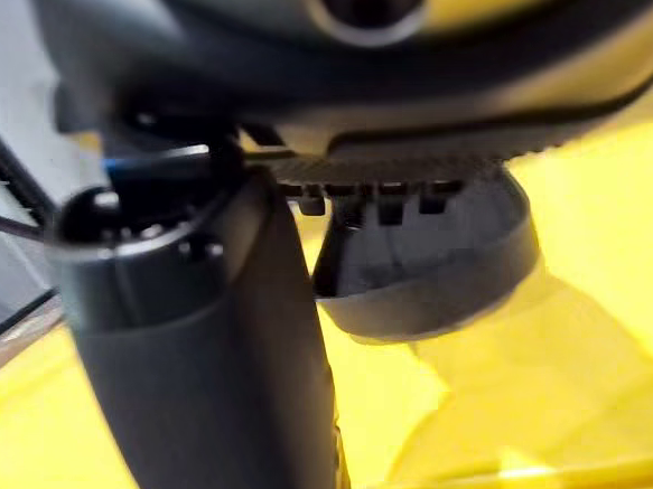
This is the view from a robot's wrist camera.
Estimate how far from the lens the point at (380, 119) is. Report lengths in millimeters. Digits only. -> 57
What's the depth to the point at (575, 176) in millimeters? Digits only. -> 249
How far is the point at (559, 295) from where the picture was taken in millimeters? Digits only. -> 163
how far is it the point at (622, 184) to the point at (526, 433)
Report lengths in millimeters. Digits only. -> 194
How far from the camera would you say the point at (622, 184) is in millimeters? Digits only. -> 218
So how far away from us is the point at (408, 195) in this picture in millimeters? Digits only. -> 124
The point at (559, 295) to the point at (101, 190), how far in millimeters? Digits only. -> 189
From the camera, how far is the point at (526, 433) in millimeters? Digits only. -> 117
